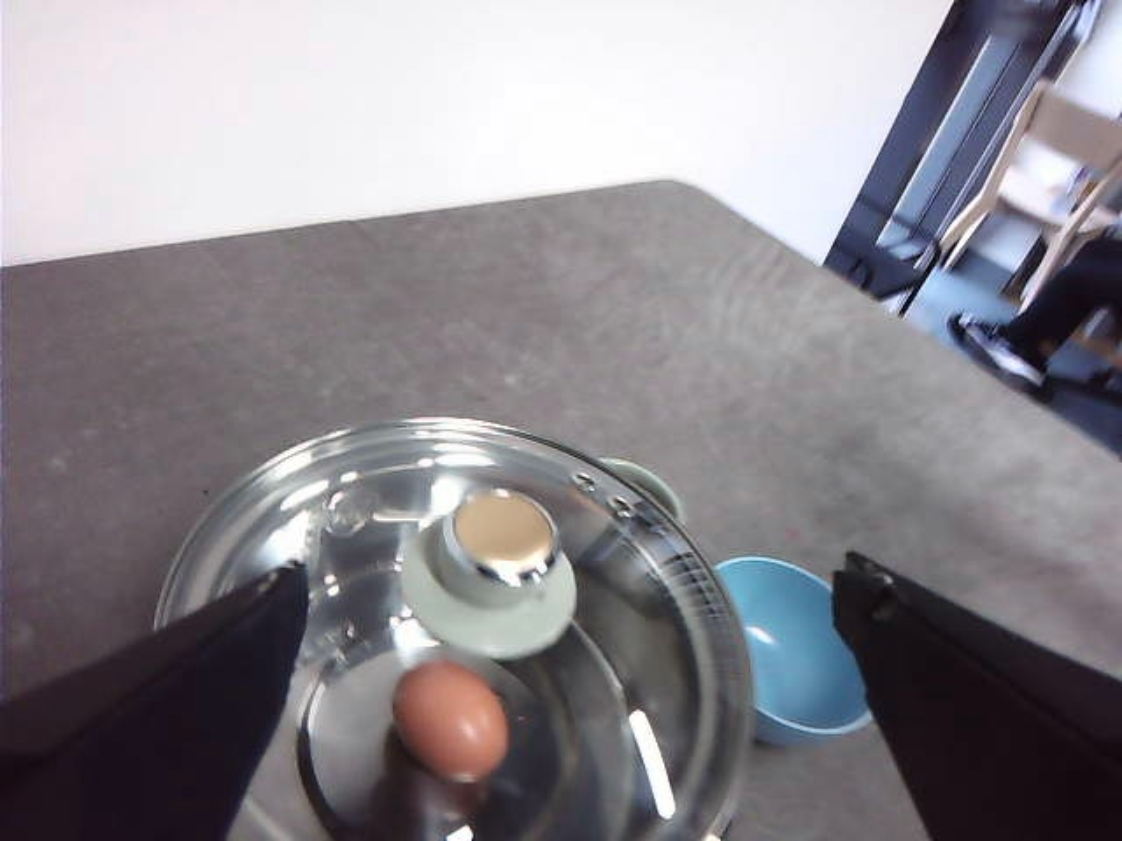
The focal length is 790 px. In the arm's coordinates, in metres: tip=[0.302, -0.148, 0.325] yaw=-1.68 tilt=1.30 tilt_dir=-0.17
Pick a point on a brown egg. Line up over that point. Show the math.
Brown egg: pixel (449, 719)
Spot straight below the gripper: below the image
Gap right in the image ≈ -0.005 m
Gap up in the image ≈ 0.117 m
Image right, in the arm's axes = (cos(yaw), sin(yaw)) = (cos(-1.68), sin(-1.68)) = (-0.109, -0.994)
Image up, in the arm's axes = (-sin(yaw), cos(yaw)) = (0.994, -0.109)
Move = gap right × image right + gap up × image up = -0.005 × (-0.109, -0.994) + 0.117 × (0.994, -0.109) = (0.117, -0.008) m
New position = tip + move = (0.302, -0.148) + (0.117, -0.008) = (0.419, -0.156) m
Length of the move = √(0.117² + (-0.008)²) = 0.117 m
Lined up before the move (within 0.02 m)? 0.117 ≥ 0.02, so no
